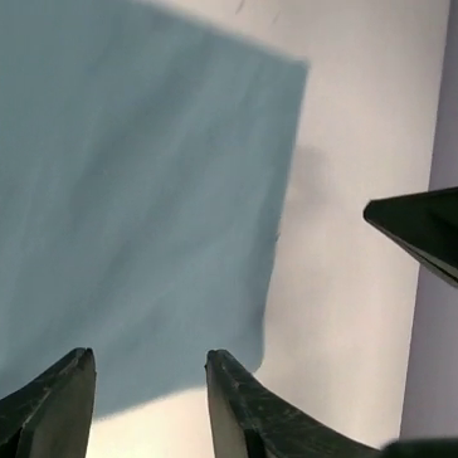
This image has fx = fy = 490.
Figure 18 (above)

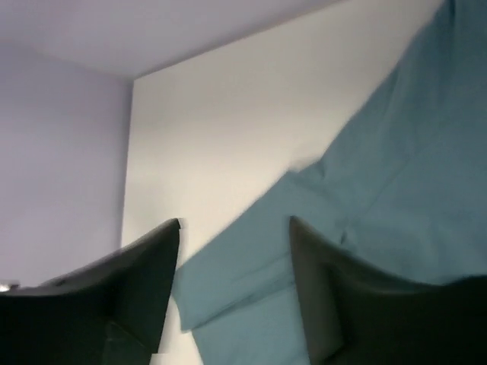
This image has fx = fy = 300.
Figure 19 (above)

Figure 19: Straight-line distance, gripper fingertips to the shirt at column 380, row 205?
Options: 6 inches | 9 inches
9 inches
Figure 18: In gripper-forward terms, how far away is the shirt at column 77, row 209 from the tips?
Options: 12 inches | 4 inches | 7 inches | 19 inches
4 inches
